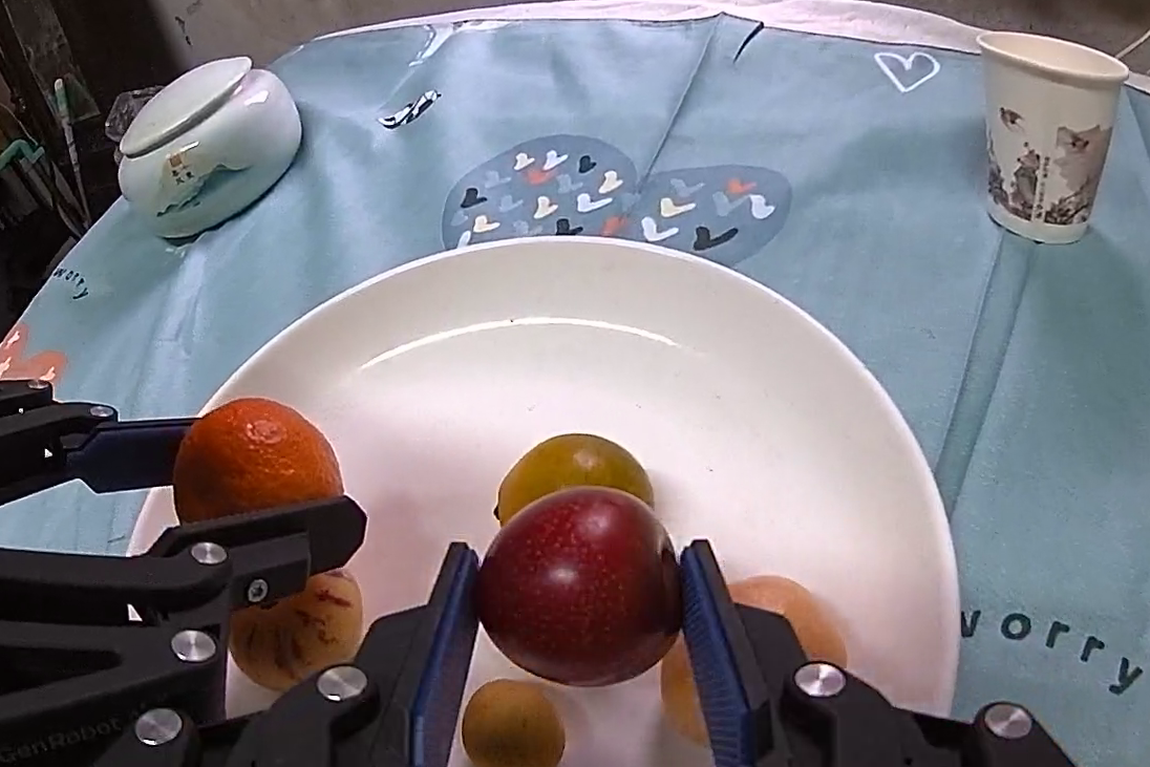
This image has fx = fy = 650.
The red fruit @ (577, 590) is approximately 1.4 inches in width.
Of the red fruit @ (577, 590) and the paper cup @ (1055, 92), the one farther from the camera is the paper cup.
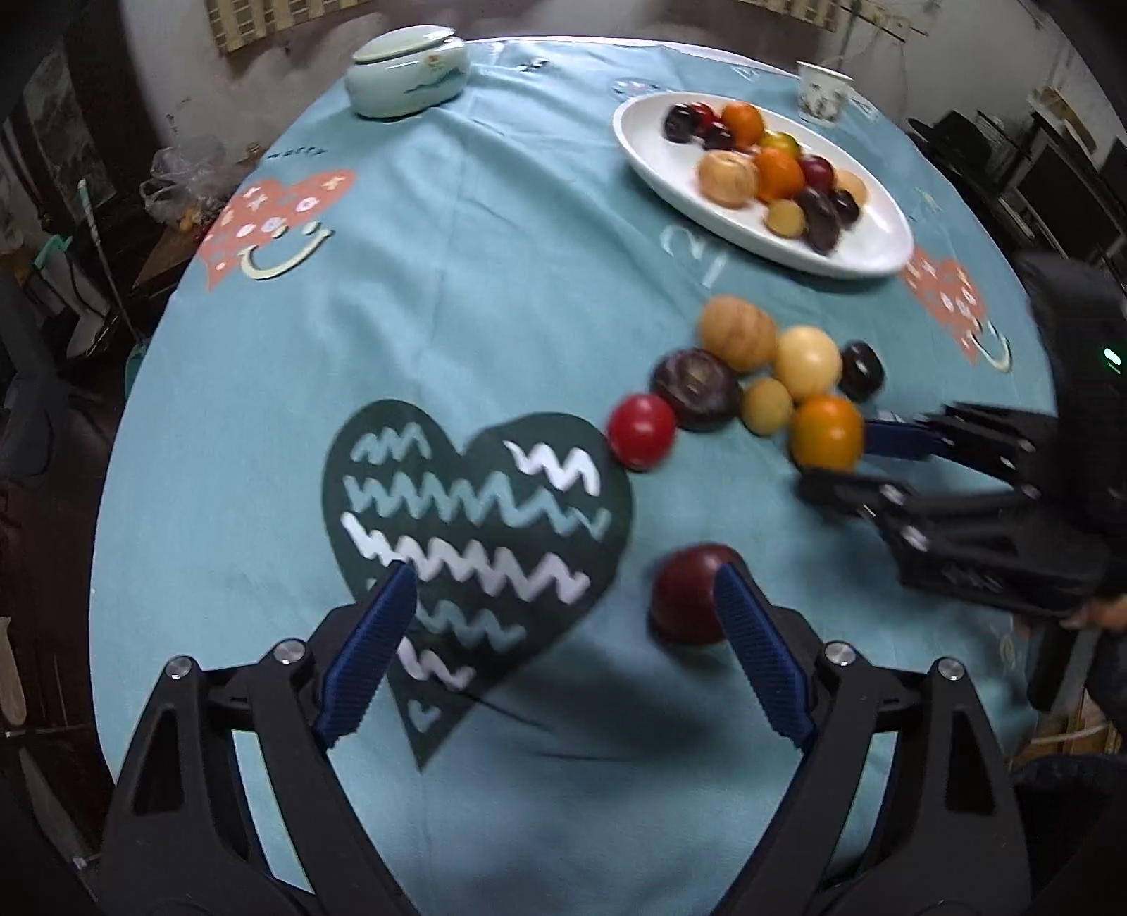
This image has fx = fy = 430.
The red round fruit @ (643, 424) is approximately 1.1 inches in width.
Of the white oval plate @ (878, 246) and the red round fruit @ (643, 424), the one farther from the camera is the white oval plate.
